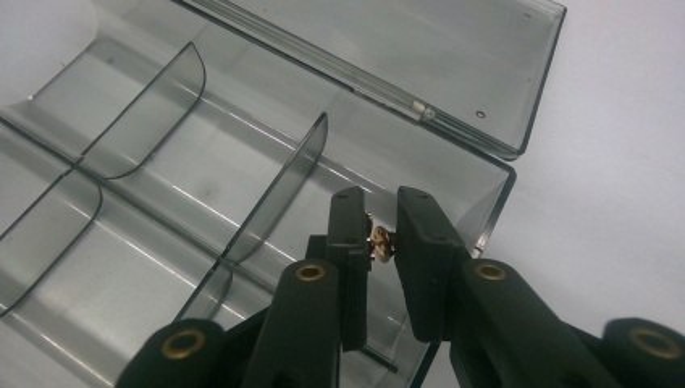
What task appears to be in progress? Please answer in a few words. Moving a small item with a gripper
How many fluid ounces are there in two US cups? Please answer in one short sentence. There are 16 US fluid ounces in two US cups.
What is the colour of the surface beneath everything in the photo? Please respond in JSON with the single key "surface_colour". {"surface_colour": "white"}
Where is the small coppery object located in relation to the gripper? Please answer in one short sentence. The small coppery object is between the two jaws of the gripper.
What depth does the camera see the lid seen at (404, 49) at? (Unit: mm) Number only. 160
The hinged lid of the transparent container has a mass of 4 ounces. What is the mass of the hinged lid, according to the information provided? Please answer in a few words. 4 ounces
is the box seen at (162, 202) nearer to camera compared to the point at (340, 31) Yes.
